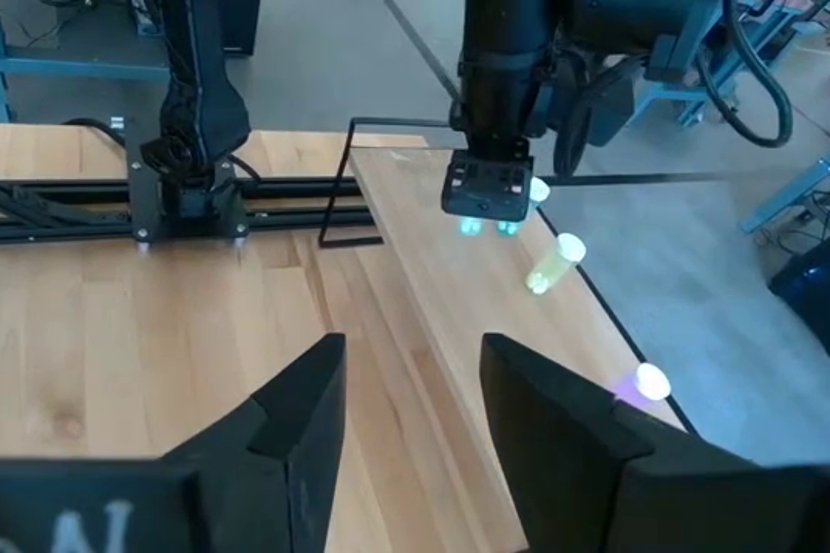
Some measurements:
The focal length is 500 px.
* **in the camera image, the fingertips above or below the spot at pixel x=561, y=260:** Below.
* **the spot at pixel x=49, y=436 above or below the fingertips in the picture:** Below.
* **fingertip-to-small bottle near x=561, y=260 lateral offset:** Right: 171 millimeters.
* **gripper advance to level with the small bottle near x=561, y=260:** 321 millimeters.
